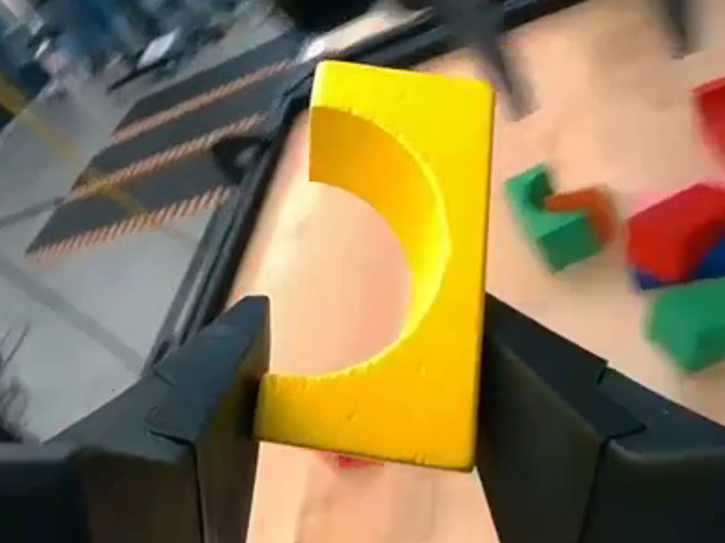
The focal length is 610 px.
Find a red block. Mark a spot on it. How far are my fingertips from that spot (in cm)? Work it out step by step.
Where the fingertips would meet: pixel (355, 331), depth ≈ 11.0 cm
Red block: pixel (675, 231), depth ≈ 28.8 cm
Ahead = object depth − fingertip depth = 28.8 − 11.0 = 17.8 cm
Right of the fingertips ≈ 17.0 cm
Down from the fingertips ≈ -1.6 cm
Total distance = √(ahead² + right² + down²) = √(17.8² + 17.0² + (-1.6)²) = 24.7 cm
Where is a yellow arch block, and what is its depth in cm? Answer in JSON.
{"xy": [399, 122], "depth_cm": 9.4}
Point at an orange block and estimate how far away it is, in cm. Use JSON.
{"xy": [587, 201], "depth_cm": 33.6}
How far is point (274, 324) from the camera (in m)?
0.448
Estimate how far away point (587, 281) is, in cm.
33.4
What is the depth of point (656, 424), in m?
0.061
